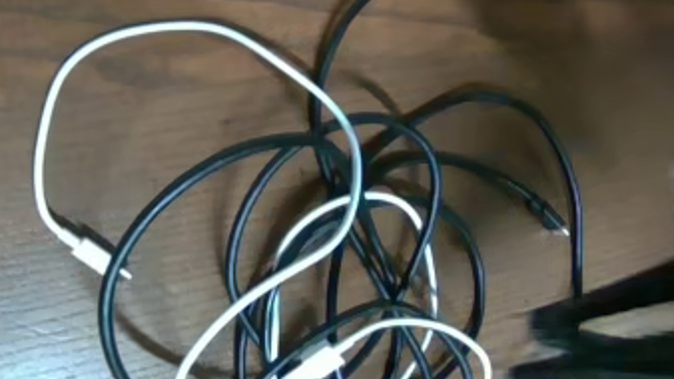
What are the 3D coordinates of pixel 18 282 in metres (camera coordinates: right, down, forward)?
(-0.118, 0.034, 0.226)

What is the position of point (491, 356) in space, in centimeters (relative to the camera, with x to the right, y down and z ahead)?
(8.0, 8.7, 34.3)

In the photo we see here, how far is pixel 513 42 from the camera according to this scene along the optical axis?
1.103 ft

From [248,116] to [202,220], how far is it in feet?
0.15

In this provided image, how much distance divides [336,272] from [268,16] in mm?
112

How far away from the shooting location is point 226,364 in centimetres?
26.9

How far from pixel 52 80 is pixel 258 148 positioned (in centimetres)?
8.4

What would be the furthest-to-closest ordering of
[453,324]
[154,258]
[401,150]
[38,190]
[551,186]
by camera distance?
[551,186] → [453,324] → [401,150] → [154,258] → [38,190]

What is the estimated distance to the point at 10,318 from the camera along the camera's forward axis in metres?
0.23

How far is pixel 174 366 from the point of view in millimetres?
258

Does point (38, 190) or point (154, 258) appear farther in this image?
point (154, 258)

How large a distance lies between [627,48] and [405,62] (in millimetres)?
143

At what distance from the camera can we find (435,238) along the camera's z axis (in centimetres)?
32.0

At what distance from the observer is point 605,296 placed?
26.1 centimetres

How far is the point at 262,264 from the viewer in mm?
275

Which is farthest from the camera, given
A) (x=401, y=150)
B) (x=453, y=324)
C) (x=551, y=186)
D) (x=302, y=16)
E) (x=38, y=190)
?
(x=551, y=186)

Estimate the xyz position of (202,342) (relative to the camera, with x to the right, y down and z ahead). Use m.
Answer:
(-0.054, 0.061, 0.253)

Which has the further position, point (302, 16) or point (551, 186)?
point (551, 186)

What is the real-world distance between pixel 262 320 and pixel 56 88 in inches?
4.85

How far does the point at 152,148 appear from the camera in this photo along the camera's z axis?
250 mm

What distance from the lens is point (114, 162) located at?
242mm

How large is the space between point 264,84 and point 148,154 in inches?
2.24

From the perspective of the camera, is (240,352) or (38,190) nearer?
(38,190)
